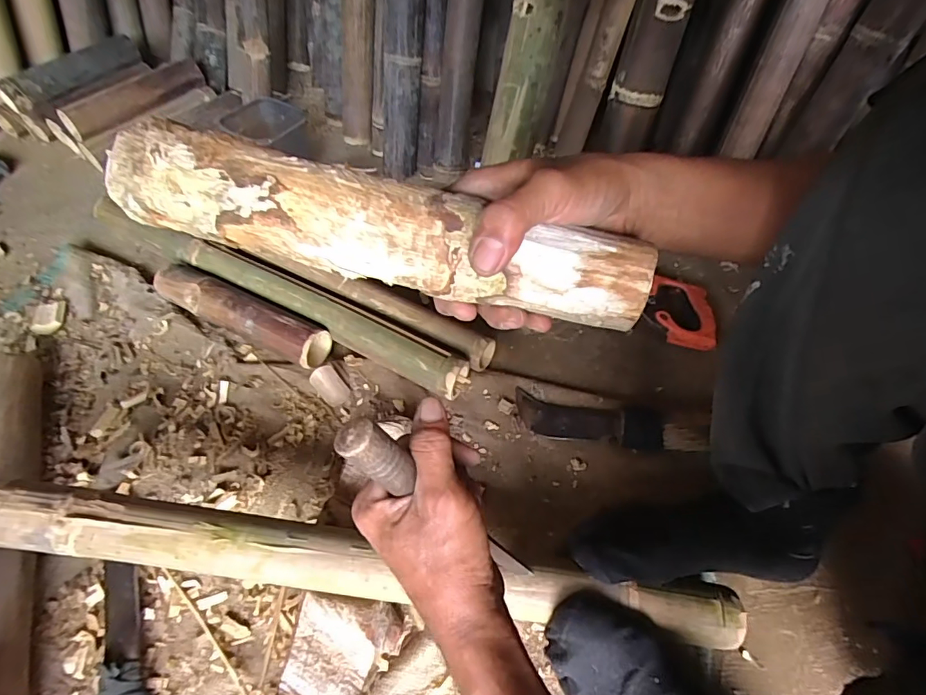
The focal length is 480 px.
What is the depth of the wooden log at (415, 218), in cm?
27.7
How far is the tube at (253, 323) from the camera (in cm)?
65.6
